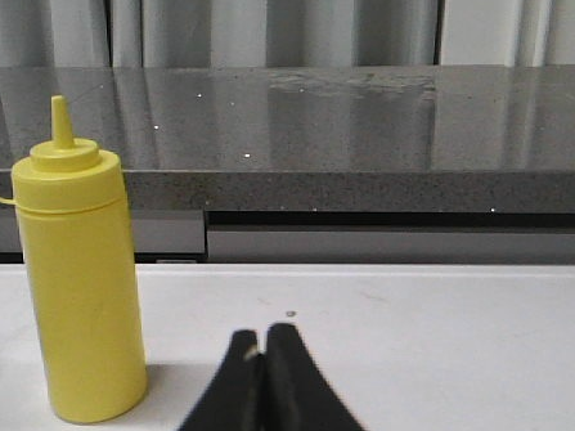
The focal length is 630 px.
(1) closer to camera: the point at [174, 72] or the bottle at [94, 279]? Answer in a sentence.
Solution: Of the point at [174, 72] and the bottle at [94, 279], nearest the camera position is the bottle at [94, 279].
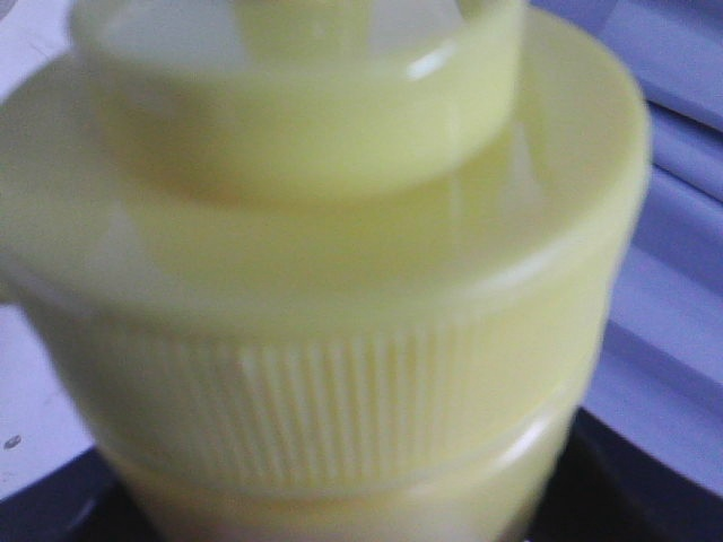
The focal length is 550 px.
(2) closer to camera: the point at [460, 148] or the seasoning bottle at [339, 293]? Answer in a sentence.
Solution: Of the point at [460, 148] and the seasoning bottle at [339, 293], nearest the camera position is the seasoning bottle at [339, 293].
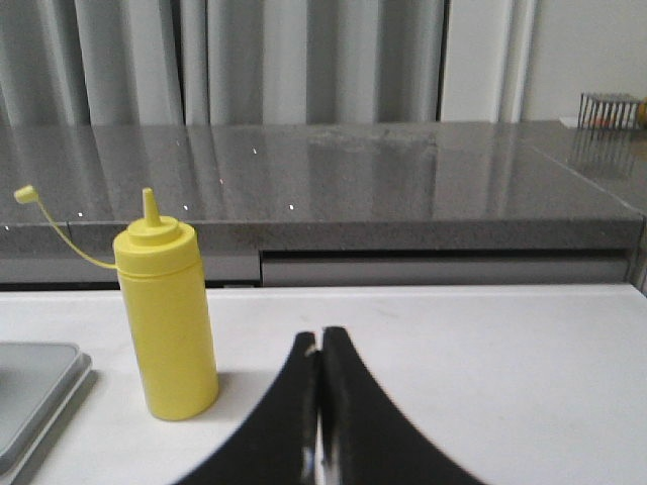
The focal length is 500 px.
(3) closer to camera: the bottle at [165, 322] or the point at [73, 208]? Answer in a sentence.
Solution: Of the bottle at [165, 322] and the point at [73, 208], nearest the camera position is the bottle at [165, 322].
